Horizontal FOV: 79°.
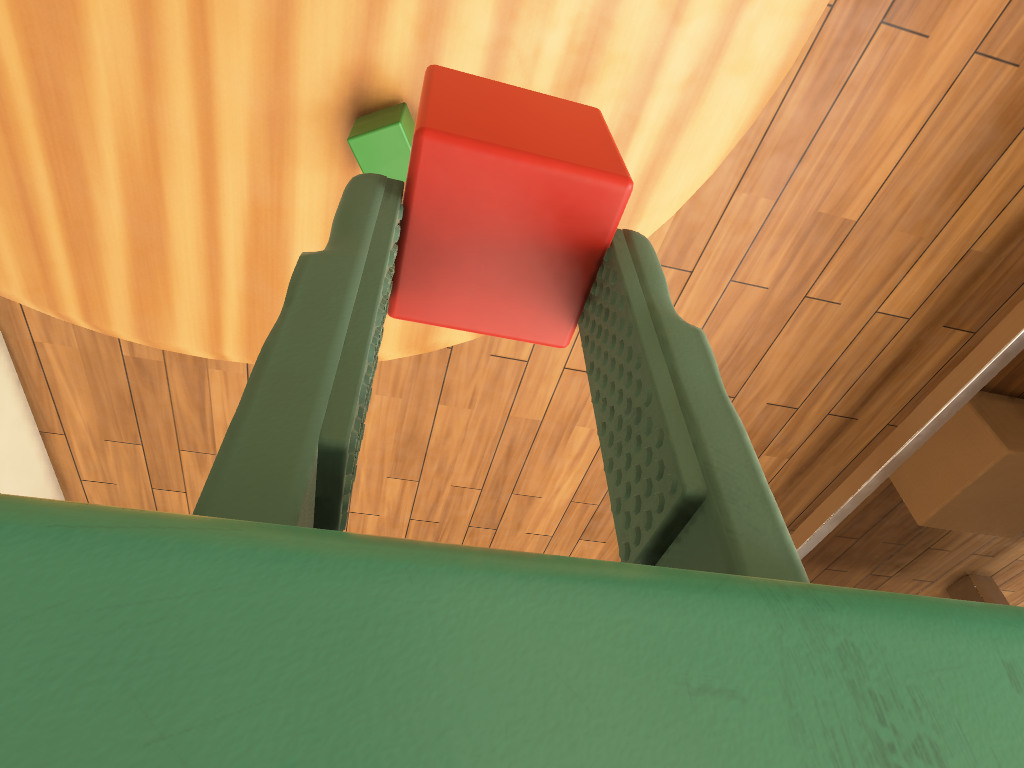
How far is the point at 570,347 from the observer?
1.42 m

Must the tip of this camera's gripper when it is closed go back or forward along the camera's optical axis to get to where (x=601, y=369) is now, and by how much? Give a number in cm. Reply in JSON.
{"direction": "back", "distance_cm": 2.3}

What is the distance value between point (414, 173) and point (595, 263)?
0.04 m

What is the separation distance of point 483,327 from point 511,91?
0.05 meters

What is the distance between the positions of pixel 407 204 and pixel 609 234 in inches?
1.56

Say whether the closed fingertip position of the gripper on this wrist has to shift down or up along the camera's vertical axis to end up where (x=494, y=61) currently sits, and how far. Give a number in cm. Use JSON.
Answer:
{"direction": "up", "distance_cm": 19.5}

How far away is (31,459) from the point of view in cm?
153.9

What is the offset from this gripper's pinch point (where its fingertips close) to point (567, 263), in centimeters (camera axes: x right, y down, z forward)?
(1.5, 1.2, -1.6)

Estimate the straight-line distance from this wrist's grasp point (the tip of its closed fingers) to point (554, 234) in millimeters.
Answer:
25

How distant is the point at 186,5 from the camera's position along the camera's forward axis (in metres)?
0.41

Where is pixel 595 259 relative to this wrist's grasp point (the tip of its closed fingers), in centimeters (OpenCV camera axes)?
(2.1, 1.1, -1.6)

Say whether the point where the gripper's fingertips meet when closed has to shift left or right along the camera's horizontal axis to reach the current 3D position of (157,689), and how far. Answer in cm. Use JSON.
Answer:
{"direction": "left", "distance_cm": 1.8}

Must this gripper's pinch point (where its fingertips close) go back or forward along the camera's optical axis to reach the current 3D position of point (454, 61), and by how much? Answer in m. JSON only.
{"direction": "forward", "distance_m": 0.301}

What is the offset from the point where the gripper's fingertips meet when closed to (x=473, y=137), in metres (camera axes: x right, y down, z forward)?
(-0.003, -0.007, -0.031)

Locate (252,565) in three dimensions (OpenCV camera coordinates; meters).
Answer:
(-0.019, 0.013, 0.045)

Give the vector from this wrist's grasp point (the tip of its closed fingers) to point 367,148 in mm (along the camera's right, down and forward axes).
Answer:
(-100, -132, 300)

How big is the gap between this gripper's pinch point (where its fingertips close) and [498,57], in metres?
0.36

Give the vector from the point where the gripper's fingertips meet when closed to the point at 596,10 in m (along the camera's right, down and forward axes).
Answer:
(0.062, -0.220, 0.282)

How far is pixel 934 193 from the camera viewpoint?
1185 millimetres

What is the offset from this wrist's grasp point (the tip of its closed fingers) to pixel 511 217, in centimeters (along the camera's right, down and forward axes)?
(0.4, 0.5, -2.3)
